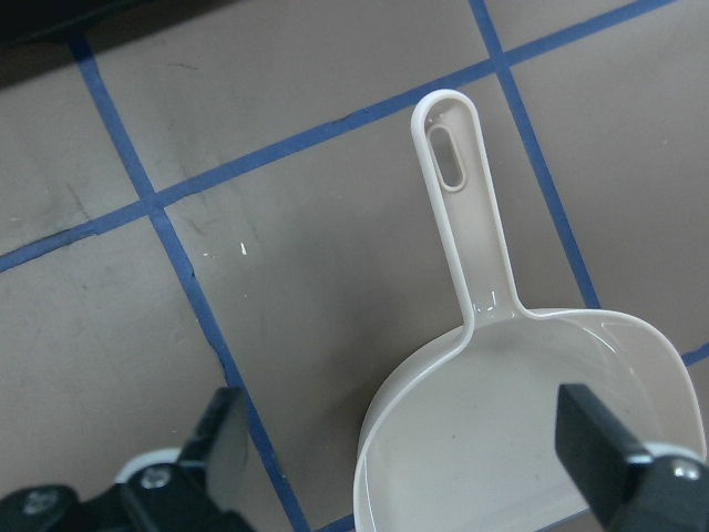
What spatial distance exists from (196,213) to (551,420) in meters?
0.271

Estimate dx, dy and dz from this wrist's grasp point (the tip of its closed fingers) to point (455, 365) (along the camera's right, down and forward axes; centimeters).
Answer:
(5.0, 2.8, 18.4)

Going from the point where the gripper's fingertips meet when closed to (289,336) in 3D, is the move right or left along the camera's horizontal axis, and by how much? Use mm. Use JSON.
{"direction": "left", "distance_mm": 58}

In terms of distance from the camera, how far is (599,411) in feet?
0.405

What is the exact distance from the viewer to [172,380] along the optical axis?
324 mm

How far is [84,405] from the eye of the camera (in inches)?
12.56

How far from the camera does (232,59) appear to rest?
319 mm

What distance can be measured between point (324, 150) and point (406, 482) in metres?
0.224

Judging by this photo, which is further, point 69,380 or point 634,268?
point 634,268

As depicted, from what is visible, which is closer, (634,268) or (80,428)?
(80,428)

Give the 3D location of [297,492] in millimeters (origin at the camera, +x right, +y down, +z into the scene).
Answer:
(-43, 148, 337)

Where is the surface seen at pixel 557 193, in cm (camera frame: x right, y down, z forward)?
(13.0, -4.8, 34.6)

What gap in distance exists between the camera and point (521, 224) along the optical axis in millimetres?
345

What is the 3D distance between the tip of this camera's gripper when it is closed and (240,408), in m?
0.049

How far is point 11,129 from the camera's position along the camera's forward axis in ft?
1.006

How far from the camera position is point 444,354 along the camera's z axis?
278 mm

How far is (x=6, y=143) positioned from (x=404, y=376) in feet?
0.908

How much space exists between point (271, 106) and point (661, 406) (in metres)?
0.321

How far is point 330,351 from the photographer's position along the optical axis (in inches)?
13.18

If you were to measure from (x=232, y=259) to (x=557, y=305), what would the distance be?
218 mm

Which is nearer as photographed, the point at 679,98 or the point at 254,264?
the point at 254,264

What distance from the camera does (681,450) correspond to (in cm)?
33.8

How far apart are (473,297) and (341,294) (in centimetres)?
9.2

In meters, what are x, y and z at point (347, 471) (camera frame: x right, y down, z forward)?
(-0.010, 0.136, 0.340)

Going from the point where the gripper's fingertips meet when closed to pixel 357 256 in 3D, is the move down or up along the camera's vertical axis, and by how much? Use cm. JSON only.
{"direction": "up", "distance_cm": 4.4}
